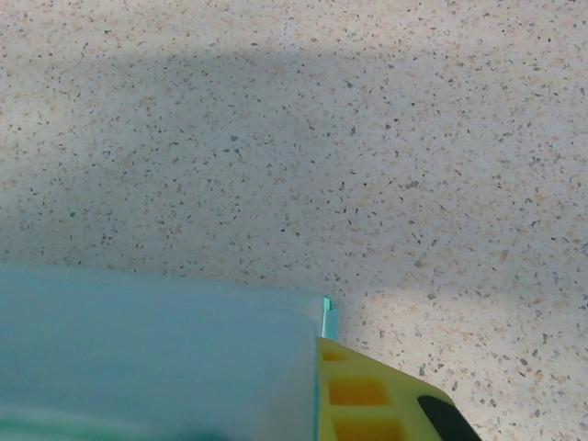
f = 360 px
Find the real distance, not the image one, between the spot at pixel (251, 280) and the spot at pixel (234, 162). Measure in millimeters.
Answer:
72 mm
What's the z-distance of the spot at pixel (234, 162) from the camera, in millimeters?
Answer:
216 mm
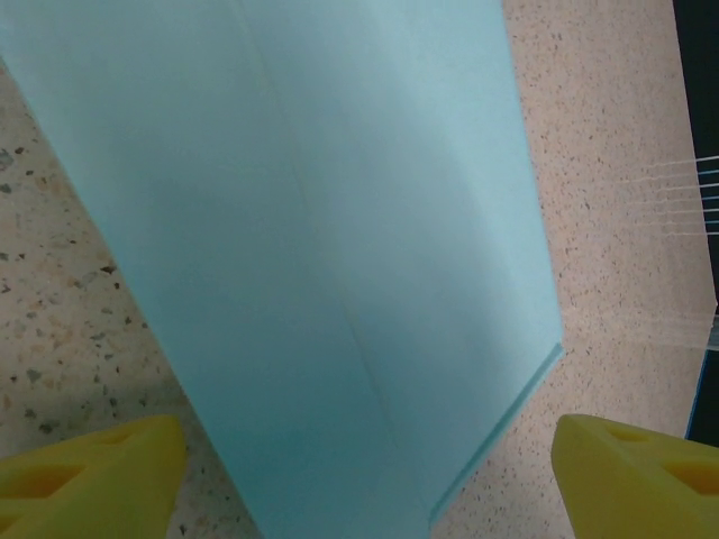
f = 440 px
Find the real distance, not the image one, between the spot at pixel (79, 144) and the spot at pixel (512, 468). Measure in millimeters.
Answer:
249 mm
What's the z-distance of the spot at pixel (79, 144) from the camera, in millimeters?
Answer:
101 mm
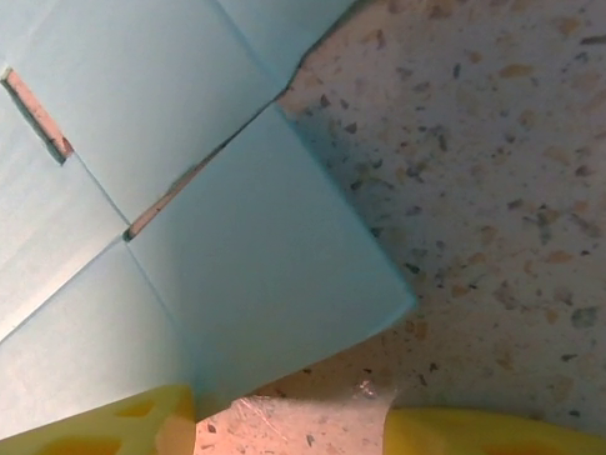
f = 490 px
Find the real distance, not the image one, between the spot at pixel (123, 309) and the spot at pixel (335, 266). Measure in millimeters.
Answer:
45 mm
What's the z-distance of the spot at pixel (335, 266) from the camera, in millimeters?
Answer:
78 mm
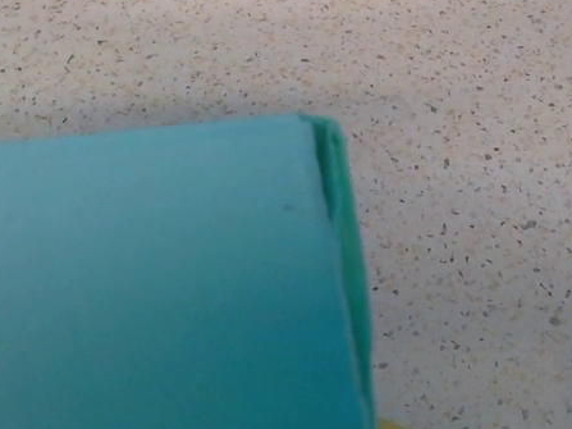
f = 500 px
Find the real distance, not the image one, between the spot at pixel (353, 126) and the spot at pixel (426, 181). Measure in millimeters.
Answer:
45 mm
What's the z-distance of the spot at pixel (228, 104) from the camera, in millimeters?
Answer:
258 mm
